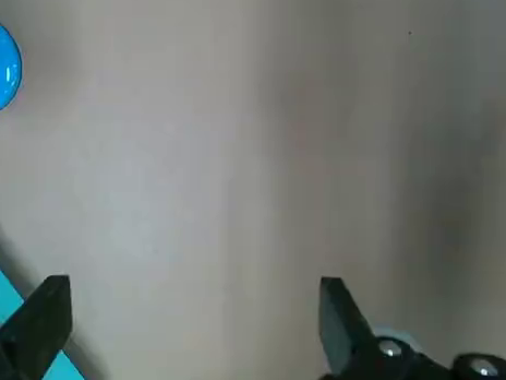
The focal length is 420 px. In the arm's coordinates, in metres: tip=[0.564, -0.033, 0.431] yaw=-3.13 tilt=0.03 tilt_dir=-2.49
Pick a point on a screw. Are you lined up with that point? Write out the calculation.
Screw: at (481, 366)
Going straight down, the gripper lands at: (212, 148)
Error right in the picture ≈ 0.063 m
Error up in the picture ≈ 0.011 m (as if seen from straight overhead; perspective puts the point's pixel below the landing spot)
Picture right, in the arm's axes = (cos(yaw), sin(yaw)) = (cos(-3.13), sin(-3.13)) = (-1.000, -0.012)
Picture up, in the arm's axes = (-sin(yaw), cos(yaw)) = (0.012, -1.000)
Move = error right × picture right + error up × picture up = 0.063 × (-1.000, -0.012) + 0.011 × (0.012, -1.000) = (-0.063, -0.012) m
Goal = tip + move = (0.564, -0.033) + (-0.063, -0.012) = (0.501, -0.045) m
Length of the move = √((-0.063)² + (-0.012)²) = 0.064 m
Lined up (within 0.02 m)? 0.064 ≥ 0.02, so no
